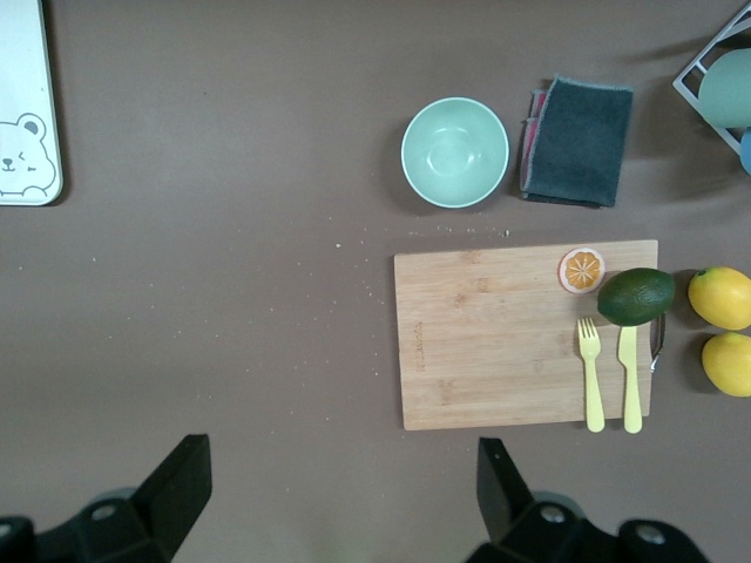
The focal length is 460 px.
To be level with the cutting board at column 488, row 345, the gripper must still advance 41.5 cm.
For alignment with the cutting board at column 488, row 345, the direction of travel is right.
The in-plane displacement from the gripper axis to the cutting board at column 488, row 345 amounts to 15.7 cm right and 6.9 cm down.
